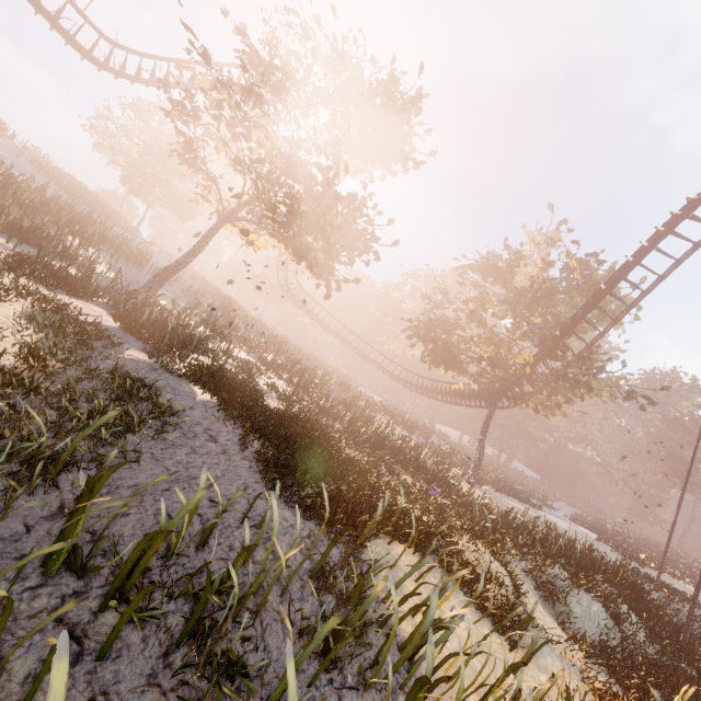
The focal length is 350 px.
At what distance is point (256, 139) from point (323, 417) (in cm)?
1191

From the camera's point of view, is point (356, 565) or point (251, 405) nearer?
point (356, 565)

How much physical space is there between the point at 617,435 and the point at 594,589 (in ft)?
255

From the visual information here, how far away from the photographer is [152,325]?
12703mm

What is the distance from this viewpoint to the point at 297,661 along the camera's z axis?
2521mm

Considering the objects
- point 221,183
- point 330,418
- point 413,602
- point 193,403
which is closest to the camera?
point 413,602

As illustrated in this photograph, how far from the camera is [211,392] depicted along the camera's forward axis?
9828 millimetres

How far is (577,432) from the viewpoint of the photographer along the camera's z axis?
7644 centimetres

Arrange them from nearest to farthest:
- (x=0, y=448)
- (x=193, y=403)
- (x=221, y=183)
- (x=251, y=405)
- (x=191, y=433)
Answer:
(x=0, y=448) < (x=191, y=433) < (x=193, y=403) < (x=251, y=405) < (x=221, y=183)

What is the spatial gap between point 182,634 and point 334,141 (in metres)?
14.4

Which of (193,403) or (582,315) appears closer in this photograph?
(193,403)

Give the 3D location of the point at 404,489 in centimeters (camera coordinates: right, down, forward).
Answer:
(221, 566, 1431)

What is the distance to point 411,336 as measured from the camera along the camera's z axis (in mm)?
27125

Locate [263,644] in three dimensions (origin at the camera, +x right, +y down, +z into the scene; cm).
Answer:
(-83, 279, 332)

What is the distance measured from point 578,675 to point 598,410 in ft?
249

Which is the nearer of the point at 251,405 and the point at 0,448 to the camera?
the point at 0,448

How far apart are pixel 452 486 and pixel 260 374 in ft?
39.8

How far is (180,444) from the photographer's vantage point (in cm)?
632

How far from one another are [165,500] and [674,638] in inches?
724

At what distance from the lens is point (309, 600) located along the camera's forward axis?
429cm

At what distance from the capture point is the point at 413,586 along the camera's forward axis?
691cm

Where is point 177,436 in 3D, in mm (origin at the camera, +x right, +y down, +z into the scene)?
(-3226, 1608, 6555)

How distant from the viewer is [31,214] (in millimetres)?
15758
